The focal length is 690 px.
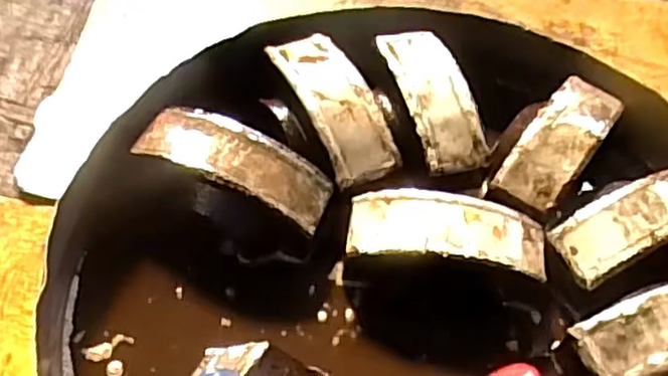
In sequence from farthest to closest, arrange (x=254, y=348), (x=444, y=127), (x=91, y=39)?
1. (x=91, y=39)
2. (x=444, y=127)
3. (x=254, y=348)

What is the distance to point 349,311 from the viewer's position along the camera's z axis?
57.7cm

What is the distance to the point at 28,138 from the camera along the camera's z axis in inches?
43.93

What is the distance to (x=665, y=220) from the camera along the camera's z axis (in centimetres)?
57.5

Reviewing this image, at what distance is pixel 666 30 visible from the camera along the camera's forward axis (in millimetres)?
1405

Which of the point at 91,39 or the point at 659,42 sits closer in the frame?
the point at 91,39

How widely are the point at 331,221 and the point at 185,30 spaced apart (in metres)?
0.780

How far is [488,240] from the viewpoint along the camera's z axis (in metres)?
0.560

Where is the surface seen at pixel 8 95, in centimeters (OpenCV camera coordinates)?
(-55.5, -15.9, 118.0)

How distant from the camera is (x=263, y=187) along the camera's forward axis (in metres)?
0.563

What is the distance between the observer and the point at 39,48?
125.1 centimetres

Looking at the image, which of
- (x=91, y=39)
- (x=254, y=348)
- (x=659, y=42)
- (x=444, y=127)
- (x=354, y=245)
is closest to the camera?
(x=254, y=348)

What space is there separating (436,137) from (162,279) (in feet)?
0.877

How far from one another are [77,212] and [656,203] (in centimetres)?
47.5

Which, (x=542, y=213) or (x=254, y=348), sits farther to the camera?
(x=542, y=213)

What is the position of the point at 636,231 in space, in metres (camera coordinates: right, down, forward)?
(0.249, 0.036, 0.570)

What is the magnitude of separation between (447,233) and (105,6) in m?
0.988

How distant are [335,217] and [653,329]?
266 millimetres

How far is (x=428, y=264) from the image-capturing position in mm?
592

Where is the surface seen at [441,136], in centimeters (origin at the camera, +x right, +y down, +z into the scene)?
(9.6, -4.6, 62.1)

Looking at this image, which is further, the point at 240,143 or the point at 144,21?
the point at 144,21

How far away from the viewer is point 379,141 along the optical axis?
2.007 ft

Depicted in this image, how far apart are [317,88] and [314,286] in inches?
6.88
